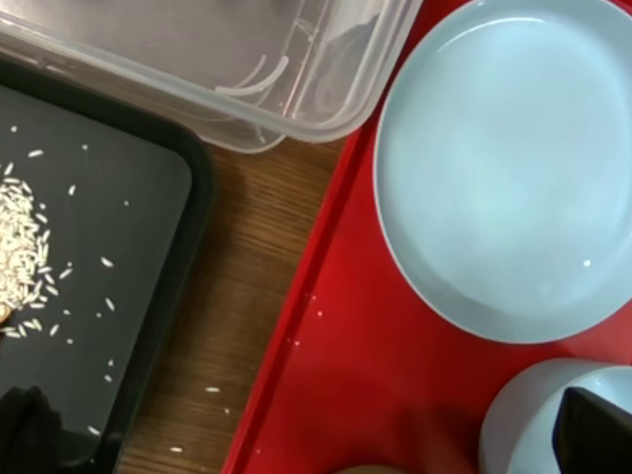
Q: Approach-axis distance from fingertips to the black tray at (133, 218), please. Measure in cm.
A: 15.6 centimeters
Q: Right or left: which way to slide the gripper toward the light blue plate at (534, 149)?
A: right
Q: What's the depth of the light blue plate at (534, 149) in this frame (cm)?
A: 28.8 centimeters
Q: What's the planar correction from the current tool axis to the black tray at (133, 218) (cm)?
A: left: 8.3 centimeters and down: 3.3 centimeters
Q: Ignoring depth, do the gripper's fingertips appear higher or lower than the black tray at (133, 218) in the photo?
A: lower
